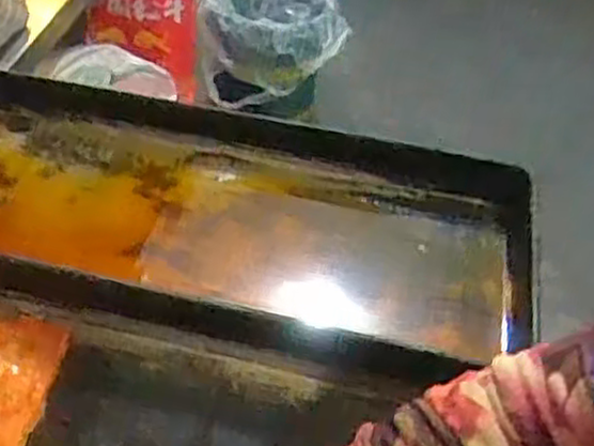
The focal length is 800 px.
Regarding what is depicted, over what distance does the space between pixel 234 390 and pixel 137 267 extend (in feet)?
0.599

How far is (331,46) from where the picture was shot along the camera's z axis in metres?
1.941

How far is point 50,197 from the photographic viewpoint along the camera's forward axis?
2.541ft

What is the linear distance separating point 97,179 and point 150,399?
30.7 cm

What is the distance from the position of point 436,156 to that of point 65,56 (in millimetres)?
1048

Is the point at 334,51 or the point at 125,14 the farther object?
the point at 334,51

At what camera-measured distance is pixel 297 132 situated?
84.0 cm

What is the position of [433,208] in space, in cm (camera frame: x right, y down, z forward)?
(13.5, -1.5, 81.6)

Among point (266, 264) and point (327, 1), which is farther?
point (327, 1)

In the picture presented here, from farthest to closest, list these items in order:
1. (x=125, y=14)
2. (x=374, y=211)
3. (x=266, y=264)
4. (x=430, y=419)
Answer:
(x=125, y=14) → (x=374, y=211) → (x=266, y=264) → (x=430, y=419)

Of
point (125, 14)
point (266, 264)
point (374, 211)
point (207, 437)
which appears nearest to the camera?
point (207, 437)

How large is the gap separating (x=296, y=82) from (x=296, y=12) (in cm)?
16.9

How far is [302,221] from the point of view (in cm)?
80.7

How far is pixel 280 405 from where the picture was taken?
560 millimetres

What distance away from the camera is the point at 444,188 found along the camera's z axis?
819 mm

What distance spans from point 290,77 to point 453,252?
49.10 inches

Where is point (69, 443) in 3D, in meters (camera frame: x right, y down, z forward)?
(-0.153, 0.148, 0.533)

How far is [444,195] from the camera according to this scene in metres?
0.818

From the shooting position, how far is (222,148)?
848 millimetres

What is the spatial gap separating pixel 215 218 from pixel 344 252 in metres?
0.129

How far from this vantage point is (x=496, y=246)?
0.784 metres

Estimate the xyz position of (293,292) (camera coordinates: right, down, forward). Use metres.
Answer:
(-0.004, 0.062, 0.718)

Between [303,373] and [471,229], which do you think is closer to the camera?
[303,373]
